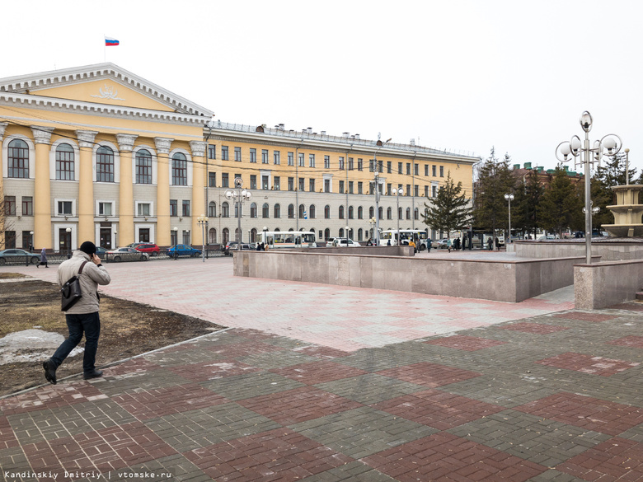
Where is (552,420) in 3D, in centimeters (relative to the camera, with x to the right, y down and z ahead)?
(232, 180, 530)

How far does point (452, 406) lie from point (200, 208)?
201ft

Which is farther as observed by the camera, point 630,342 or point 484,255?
point 484,255

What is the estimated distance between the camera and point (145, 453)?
15.0 ft

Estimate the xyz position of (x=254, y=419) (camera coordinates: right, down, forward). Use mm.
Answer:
(-688, 1831, 5402)

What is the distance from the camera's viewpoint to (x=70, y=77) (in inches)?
2175

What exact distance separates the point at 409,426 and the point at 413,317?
6.96 metres

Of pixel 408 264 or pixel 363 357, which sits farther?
pixel 408 264

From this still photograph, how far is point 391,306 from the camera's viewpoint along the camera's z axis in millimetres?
13906

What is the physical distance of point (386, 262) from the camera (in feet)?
59.3

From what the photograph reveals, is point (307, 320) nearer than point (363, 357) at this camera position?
No

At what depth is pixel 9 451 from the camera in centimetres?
460

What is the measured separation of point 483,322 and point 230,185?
197 feet

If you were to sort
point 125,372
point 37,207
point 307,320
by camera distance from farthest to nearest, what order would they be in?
1. point 37,207
2. point 307,320
3. point 125,372

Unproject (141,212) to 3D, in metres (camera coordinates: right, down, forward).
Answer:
(-20.76, -3.23, 60.84)

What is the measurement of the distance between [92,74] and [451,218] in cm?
4261

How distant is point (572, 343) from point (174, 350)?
21.9 feet

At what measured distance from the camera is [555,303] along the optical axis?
1375 centimetres

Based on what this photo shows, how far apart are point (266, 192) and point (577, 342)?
63969 millimetres

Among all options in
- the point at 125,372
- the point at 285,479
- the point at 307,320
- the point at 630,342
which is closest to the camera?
the point at 285,479

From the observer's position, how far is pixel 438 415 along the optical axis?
5.48 meters

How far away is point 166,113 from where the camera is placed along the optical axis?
200 feet

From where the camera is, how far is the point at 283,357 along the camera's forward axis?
818 centimetres
